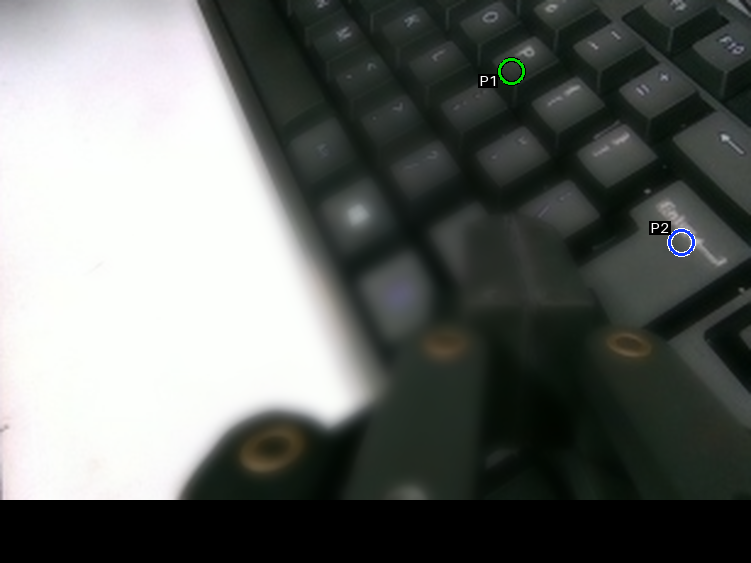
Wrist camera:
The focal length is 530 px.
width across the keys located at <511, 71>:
1.7 cm.
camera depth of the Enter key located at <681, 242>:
10.7 cm.
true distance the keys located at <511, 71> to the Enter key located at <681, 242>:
6.2 cm.
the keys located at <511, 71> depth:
13.9 cm.
